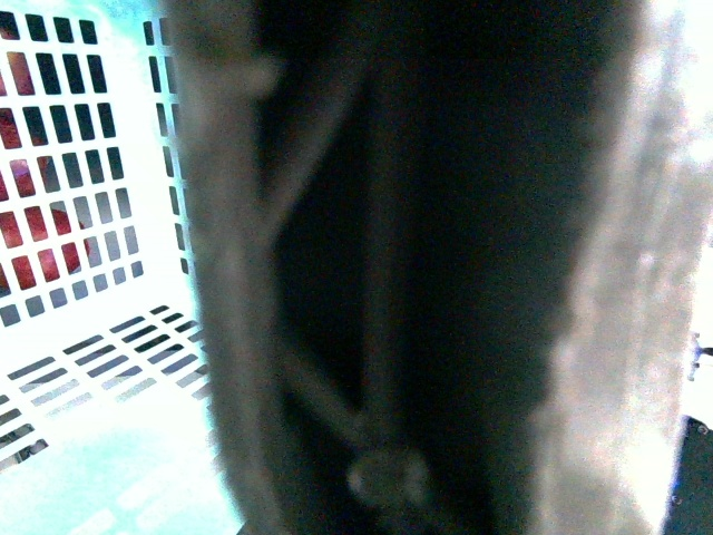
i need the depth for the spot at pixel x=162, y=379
256 millimeters
